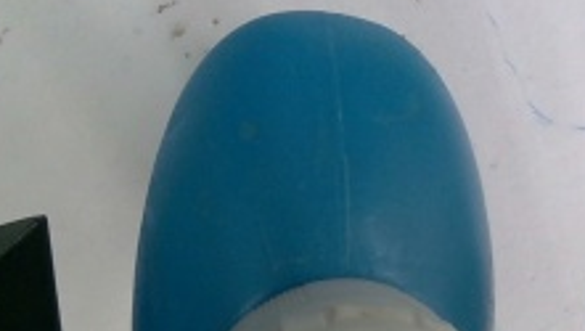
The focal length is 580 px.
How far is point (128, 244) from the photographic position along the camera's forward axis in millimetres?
236

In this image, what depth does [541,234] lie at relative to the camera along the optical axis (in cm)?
25.5

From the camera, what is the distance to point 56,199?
9.06 inches

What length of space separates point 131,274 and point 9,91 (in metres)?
0.088

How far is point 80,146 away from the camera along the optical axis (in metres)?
0.229

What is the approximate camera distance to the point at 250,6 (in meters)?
0.230

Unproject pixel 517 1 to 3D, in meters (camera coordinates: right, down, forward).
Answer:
(0.091, -0.066, 0.242)

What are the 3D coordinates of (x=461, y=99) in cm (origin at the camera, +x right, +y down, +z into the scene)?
(7.0, -2.7, 24.4)

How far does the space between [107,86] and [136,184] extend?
41 mm

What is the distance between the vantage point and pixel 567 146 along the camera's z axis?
9.91 inches

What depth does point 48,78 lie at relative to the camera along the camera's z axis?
225 millimetres

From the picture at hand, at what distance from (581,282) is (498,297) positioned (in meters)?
0.038

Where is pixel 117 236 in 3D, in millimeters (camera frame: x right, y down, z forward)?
(-73, 30, 235)

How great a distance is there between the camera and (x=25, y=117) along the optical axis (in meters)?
0.225

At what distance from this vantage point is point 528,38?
0.244 m

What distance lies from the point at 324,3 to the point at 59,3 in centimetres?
10.3

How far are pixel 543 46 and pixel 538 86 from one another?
16 millimetres

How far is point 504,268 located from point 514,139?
57 millimetres
